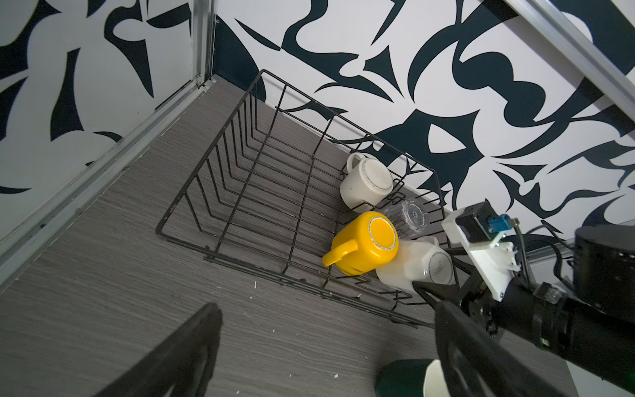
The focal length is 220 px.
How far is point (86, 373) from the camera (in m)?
0.224
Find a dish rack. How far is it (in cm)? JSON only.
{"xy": [259, 211], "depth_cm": 39.6}
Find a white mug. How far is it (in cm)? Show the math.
Position in the image: (367, 184)
Opposite edges: (344, 178), (391, 190)
Span in pixels = √((391 − 344)² + (190 − 178)²) = 49 px
Real span ≈ 9.5 cm
Distance from the camera = focal length × real span / span in pixels = 220 × 9.5 / 49 = 42.7 cm
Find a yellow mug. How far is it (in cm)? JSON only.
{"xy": [364, 245], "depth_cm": 32.1}
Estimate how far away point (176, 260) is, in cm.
30.5
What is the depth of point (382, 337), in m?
0.394
